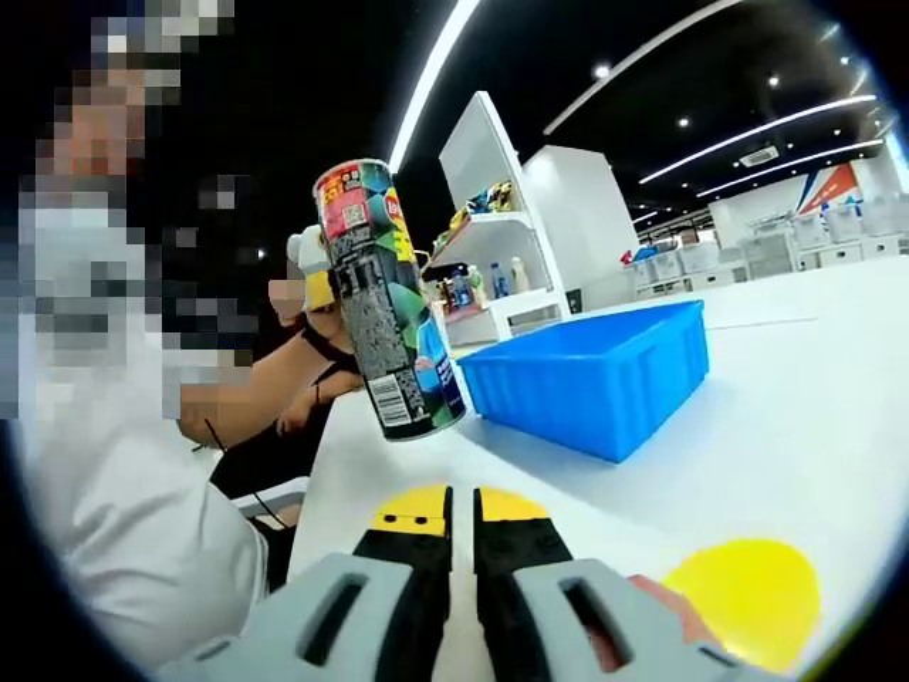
<question>Does the chip container seen at (378, 306) fit in 4.1 inches of space side to side?
Options: No | Yes</question>
<answer>Yes</answer>
<question>camera to the chip container seen at (378, 306) distance pls
Options: 11.1 inches | 7.4 inches</question>
<answer>7.4 inches</answer>
